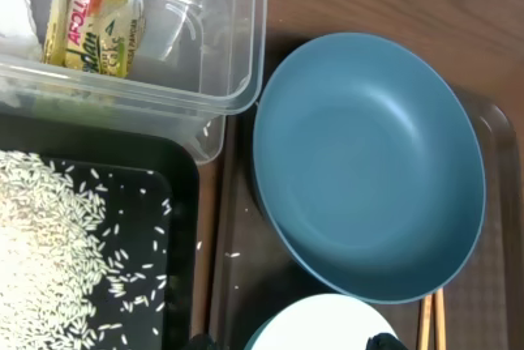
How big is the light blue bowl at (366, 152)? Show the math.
Real size ≈ 20.1 cm
Edge pixels: (296, 51), (442, 285)
Apparent size = √((442 − 296)² + (285 − 51)²) = 276 px
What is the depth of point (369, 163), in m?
0.361
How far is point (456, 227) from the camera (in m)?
0.345
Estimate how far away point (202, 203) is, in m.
0.299
